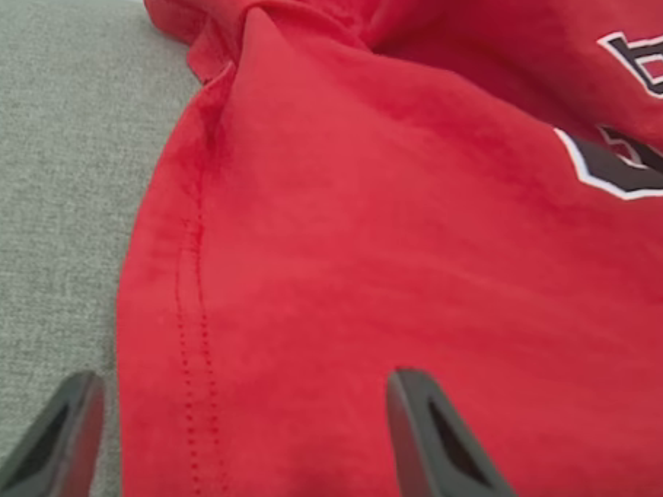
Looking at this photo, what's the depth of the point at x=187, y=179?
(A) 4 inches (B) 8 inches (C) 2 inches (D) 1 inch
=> B
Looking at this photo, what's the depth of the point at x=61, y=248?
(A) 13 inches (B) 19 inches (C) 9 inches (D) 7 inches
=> D
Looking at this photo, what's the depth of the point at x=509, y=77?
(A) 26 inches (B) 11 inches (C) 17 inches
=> B
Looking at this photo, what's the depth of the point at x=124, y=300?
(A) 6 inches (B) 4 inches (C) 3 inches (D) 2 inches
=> A
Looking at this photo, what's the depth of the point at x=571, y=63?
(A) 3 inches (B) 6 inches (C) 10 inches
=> C
